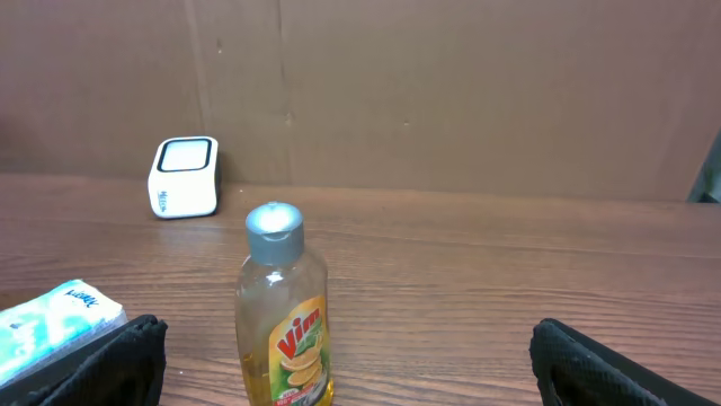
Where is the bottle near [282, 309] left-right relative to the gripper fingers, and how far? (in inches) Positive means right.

-1.7

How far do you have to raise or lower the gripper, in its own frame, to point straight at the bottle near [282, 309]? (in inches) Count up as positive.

-2.7

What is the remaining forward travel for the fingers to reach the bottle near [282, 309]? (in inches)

3.5

